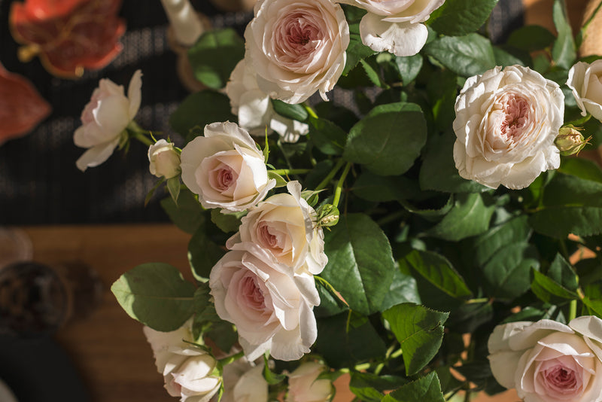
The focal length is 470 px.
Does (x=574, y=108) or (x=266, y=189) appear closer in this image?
(x=266, y=189)

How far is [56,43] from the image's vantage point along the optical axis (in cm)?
66

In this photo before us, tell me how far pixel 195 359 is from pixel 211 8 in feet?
1.70

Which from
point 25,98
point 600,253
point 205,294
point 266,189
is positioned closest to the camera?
point 266,189

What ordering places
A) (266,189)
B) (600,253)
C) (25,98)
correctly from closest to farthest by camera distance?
1. (266,189)
2. (600,253)
3. (25,98)

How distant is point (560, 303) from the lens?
315 mm

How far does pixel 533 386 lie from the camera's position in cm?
28

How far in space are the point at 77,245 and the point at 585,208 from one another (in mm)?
607

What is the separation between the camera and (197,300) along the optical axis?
29 cm

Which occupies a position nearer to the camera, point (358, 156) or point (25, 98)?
point (358, 156)

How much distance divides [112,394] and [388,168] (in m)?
0.53

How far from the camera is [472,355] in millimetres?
374

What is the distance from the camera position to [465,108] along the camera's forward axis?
25cm

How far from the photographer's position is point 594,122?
312mm

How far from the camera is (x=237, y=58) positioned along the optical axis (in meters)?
0.39

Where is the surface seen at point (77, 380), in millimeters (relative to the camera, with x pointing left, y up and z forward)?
(293, -235, 618)

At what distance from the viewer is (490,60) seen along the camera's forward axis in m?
0.31

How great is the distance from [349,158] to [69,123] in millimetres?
523

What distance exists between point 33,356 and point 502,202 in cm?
59

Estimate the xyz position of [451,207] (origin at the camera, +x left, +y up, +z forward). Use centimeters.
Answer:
(-10, 0, 31)

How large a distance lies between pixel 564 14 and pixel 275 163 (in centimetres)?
25

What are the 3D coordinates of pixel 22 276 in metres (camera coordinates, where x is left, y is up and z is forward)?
(0.34, -0.09, 0.57)

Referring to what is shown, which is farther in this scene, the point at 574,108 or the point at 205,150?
the point at 574,108
